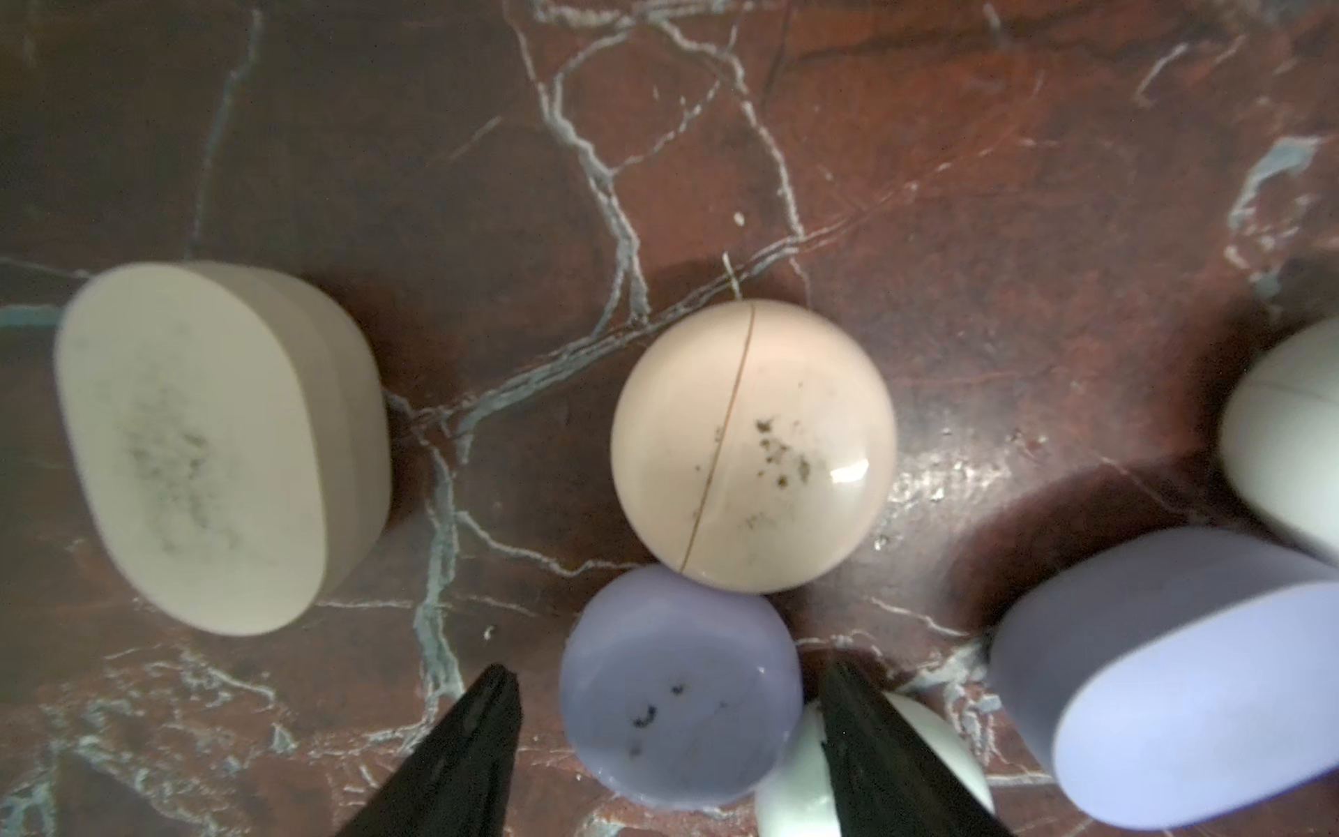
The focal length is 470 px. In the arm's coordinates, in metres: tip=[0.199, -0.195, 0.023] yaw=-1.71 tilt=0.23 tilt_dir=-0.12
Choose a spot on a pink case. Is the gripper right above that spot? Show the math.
Pink case: at (754, 442)
Spot straight below the gripper: (669, 681)
Gap right in the image: about 0.014 m
Gap up in the image: about 0.050 m
Image right, in the arm's axes = (cos(yaw), sin(yaw)) = (cos(-1.71), sin(-1.71)) = (-0.139, -0.990)
Image up, in the arm's axes = (-sin(yaw), cos(yaw)) = (0.990, -0.139)
Move = gap right * image right + gap up * image up = 0.014 * (-0.139, -0.990) + 0.050 * (0.990, -0.139) = (0.048, -0.021) m
New position = tip + move = (0.199, -0.195) + (0.048, -0.021) = (0.247, -0.216) m
Length of the move = sqrt(0.048^2 + (-0.021)^2) = 0.052 m
Lined up (within 0.02 m)? 0.052 >= 0.02, so no
